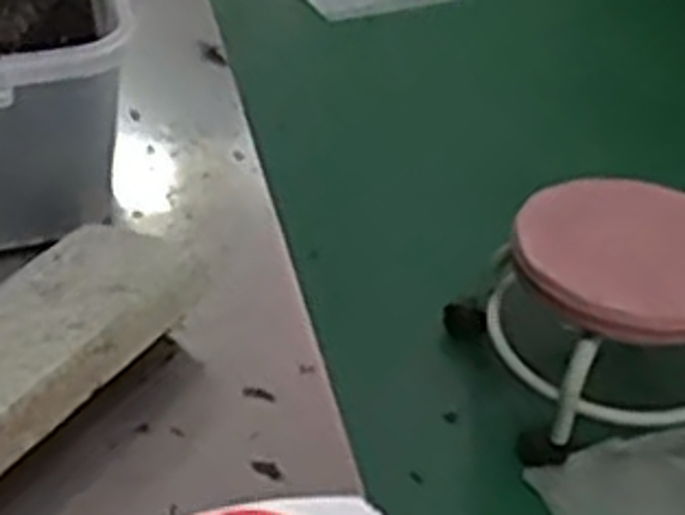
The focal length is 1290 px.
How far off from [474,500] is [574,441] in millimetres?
135

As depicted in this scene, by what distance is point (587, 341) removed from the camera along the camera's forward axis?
1523mm

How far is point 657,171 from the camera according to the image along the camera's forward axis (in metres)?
2.32

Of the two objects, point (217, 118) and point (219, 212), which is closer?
point (219, 212)

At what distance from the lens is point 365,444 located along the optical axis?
5.237 feet

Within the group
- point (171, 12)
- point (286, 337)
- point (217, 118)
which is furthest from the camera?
point (171, 12)

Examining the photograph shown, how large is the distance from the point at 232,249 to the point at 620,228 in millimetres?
812

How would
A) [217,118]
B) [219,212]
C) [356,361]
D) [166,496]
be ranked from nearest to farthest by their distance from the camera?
[166,496] < [219,212] < [217,118] < [356,361]

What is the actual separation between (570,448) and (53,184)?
3.027ft

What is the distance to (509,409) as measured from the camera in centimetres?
166.2

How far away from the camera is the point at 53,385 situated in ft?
2.11

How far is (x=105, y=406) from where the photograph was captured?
717 millimetres

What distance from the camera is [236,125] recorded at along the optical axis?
934 millimetres

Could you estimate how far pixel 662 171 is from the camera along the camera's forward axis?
2319mm

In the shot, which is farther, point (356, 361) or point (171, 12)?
point (356, 361)

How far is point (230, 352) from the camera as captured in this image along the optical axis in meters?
0.75

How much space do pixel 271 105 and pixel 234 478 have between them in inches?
60.41

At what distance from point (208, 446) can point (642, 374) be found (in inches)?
37.58

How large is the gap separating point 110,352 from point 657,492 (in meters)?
1.01

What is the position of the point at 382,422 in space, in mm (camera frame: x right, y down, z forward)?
(48, 201, 1622)

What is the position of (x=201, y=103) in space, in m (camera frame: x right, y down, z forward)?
(-0.108, -0.118, 0.981)

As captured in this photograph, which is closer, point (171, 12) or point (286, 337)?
point (286, 337)

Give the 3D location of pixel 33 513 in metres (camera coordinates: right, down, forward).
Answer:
(-0.156, 0.129, 0.658)
